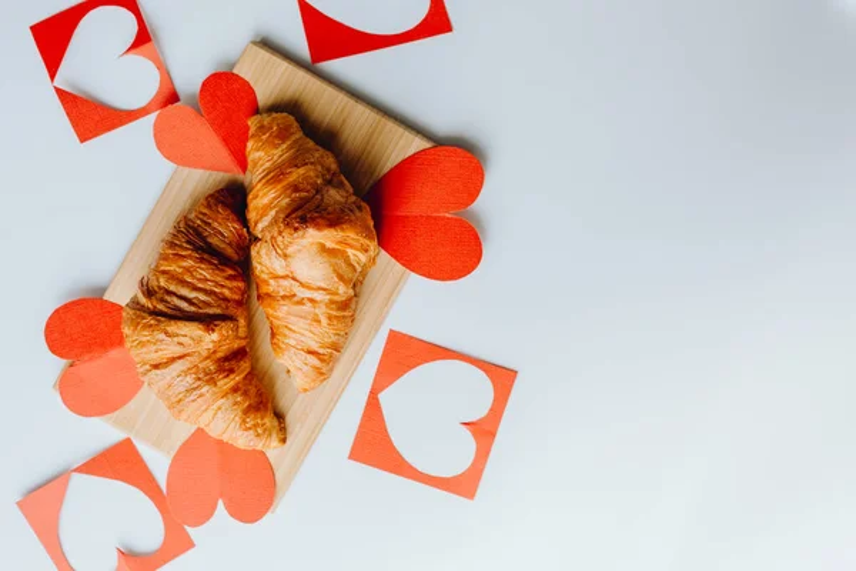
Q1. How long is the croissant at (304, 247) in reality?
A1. The real-world length of the croissant at (304, 247) comes to approximately 14.7 cm.

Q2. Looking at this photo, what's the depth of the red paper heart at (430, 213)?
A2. The range from the camera to the red paper heart at (430, 213) is 51.5 cm.

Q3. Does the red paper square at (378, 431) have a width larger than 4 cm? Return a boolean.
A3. True

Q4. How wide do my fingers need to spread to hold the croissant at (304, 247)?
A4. To grasp the croissant at (304, 247), the gripper must open about 6.7 cm.

